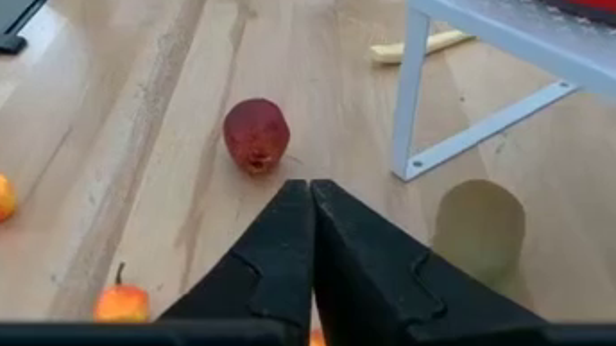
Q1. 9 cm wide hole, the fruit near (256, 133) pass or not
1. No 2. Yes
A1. 2

